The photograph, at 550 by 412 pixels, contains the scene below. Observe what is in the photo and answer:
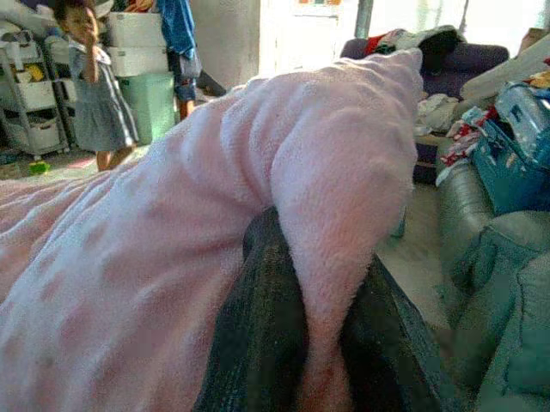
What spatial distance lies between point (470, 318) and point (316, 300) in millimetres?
940

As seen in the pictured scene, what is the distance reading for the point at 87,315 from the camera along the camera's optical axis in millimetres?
95

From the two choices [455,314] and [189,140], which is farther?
[455,314]

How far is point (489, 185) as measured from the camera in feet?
3.106

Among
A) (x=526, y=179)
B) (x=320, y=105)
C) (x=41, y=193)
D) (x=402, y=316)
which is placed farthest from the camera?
(x=526, y=179)

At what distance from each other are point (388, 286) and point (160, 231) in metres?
0.068

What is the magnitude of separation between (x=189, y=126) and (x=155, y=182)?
0.077ft

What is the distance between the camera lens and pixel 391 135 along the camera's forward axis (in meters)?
0.088

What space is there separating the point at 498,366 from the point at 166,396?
0.654m

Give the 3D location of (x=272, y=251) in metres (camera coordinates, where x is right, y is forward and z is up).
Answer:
(-0.001, 0.069, -0.010)

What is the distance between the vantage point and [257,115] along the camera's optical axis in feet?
0.342

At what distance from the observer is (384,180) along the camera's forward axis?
7.4 cm

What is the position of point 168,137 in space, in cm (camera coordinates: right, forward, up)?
(-3.8, 12.3, 2.3)

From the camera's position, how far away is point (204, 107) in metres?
0.125

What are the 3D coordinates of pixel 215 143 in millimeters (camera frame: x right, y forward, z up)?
(-20, 110, 19)

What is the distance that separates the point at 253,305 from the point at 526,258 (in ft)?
2.374

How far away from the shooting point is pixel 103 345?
89 mm

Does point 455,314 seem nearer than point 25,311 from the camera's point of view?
No

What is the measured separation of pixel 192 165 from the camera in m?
0.110

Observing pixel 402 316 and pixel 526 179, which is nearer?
pixel 402 316

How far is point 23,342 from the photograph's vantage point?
0.328 ft

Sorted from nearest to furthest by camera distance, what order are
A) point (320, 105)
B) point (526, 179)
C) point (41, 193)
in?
point (320, 105), point (41, 193), point (526, 179)

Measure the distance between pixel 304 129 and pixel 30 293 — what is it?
0.326 ft
